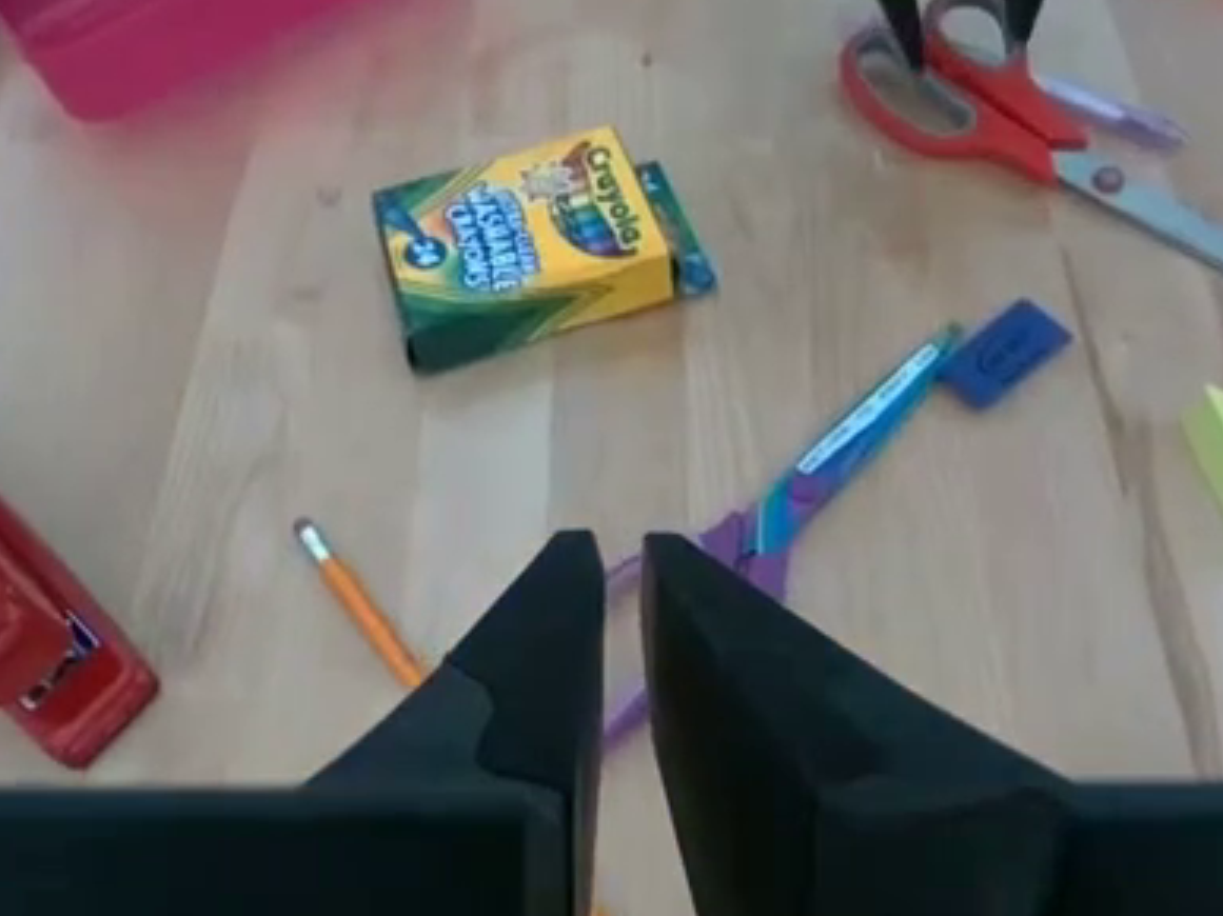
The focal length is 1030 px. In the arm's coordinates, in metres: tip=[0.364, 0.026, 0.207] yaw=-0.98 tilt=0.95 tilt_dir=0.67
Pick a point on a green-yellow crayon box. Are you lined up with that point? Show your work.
Green-yellow crayon box: pixel (538, 241)
Spot straight below the gripper: (648, 889)
Gap right in the image ≈ -0.025 m
Gap up in the image ≈ 0.206 m
Image right, in the arm's axes = (cos(yaw), sin(yaw)) = (cos(-0.98), sin(-0.98)) = (0.557, -0.830)
Image up, in the arm's axes = (-sin(yaw), cos(yaw)) = (0.830, 0.557)
Move = gap right * image right + gap up * image up = -0.025 * (0.557, -0.830) + 0.206 * (0.830, 0.557) = (0.157, 0.135) m
New position = tip + move = (0.364, 0.026) + (0.157, 0.135) = (0.521, 0.161) m
Distance to move = sqrt(0.157^2 + 0.135^2) = 0.207 m
Lined up (within 0.02 m)? 0.207 >= 0.02, so no
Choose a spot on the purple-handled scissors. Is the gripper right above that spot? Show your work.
Purple-handled scissors: pixel (756, 532)
Spot straight below the gripper: (648, 889)
Gap right in the image ≈ 0.040 m
Gap up in the image ≈ 0.102 m
Image right, in the arm's axes = (cos(yaw), sin(yaw)) = (cos(-0.98), sin(-0.98)) = (0.557, -0.830)
Image up, in the arm's axes = (-sin(yaw), cos(yaw)) = (0.830, 0.557)
Move = gap right * image right + gap up * image up = 0.040 * (0.557, -0.830) + 0.102 * (0.830, 0.557) = (0.107, 0.024) m
New position = tip + move = (0.364, 0.026) + (0.107, 0.024) = (0.471, 0.050) m
Distance to move = sqrt(0.107^2 + 0.024^2) = 0.110 m
Lined up (within 0.02 m)? 0.110 >= 0.02, so no
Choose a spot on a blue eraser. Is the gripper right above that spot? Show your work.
Blue eraser: pixel (1022, 336)
Spot straight below the gripper: (648, 889)
Gap right in the image ≈ 0.137 m
Gap up in the image ≈ 0.166 m
Image right, in the arm's axes = (cos(yaw), sin(yaw)) = (cos(-0.98), sin(-0.98)) = (0.557, -0.830)
Image up, in the arm's axes = (-sin(yaw), cos(yaw)) = (0.830, 0.557)
Move = gap right * image right + gap up * image up = 0.137 * (0.557, -0.830) + 0.166 * (0.830, 0.557) = (0.214, -0.021) m
New position = tip + move = (0.364, 0.026) + (0.214, -0.021) = (0.578, 0.005) m
Distance to move = sqrt(0.214^2 + (-0.021)^2) = 0.215 m
Lined up (within 0.02 m)? 0.215 >= 0.02, so no
